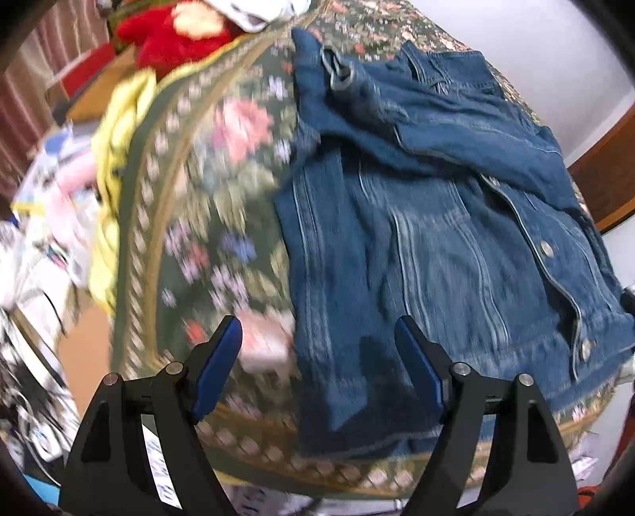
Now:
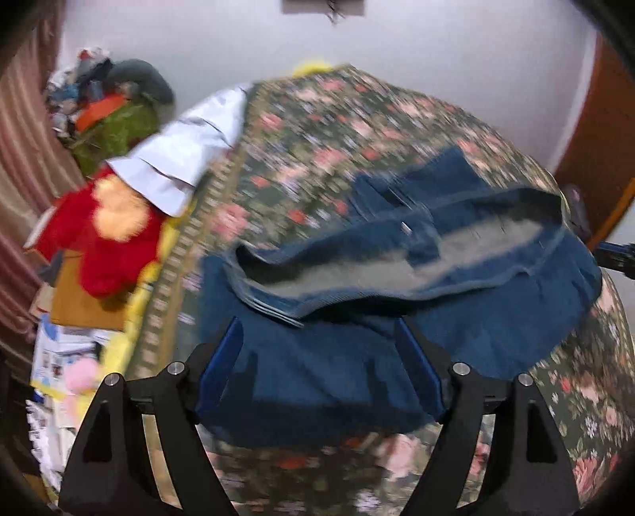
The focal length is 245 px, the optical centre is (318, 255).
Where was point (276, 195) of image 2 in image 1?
[343, 36]
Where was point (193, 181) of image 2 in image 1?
[268, 19]
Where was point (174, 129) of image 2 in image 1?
out of view
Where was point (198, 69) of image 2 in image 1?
out of view
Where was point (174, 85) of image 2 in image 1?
out of view
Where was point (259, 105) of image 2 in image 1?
out of view
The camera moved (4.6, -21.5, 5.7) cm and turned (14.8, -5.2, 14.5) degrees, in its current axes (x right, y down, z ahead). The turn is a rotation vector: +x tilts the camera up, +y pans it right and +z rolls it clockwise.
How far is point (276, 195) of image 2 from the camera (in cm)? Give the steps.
Match in image 1: (343, 36)
Lens distortion: too large to triangulate
Depth ≈ 32.4 cm
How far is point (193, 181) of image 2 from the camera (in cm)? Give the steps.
Match in image 1: (268, 19)
Lens distortion: too large to triangulate
Depth ≈ 36.5 cm
